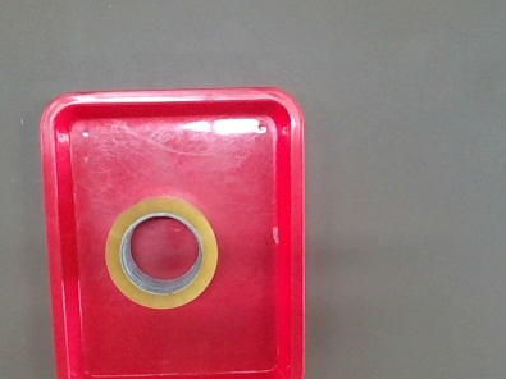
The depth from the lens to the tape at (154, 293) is 19.6 in.
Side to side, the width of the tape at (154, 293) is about 4.4 in.
